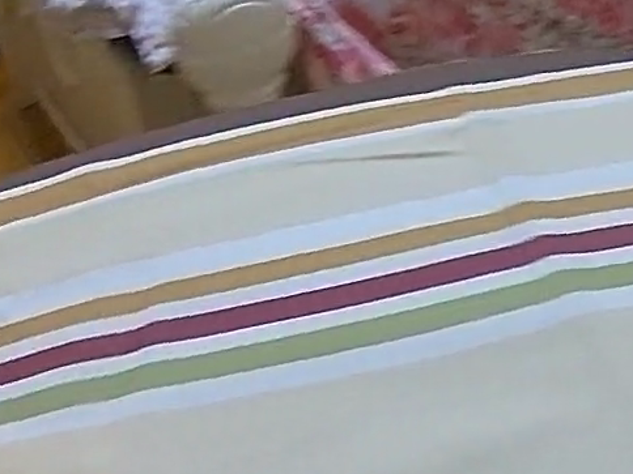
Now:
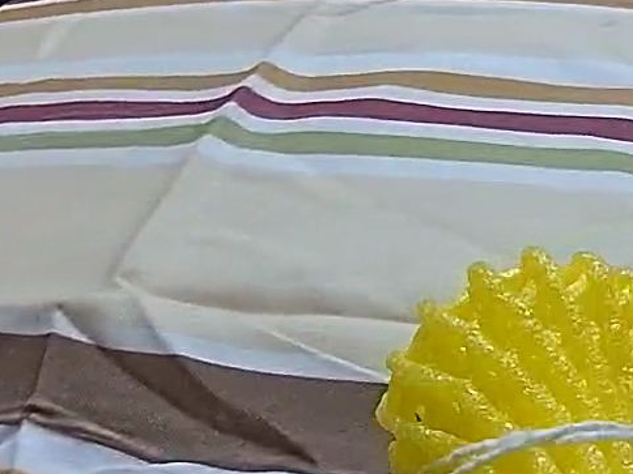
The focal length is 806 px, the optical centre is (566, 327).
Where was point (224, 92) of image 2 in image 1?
out of view
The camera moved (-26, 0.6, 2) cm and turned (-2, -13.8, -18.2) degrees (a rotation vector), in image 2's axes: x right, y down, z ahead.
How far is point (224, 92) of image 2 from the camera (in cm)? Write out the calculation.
In image 1: out of view, so can't triangulate
Depth by eye ≈ 26.0 cm
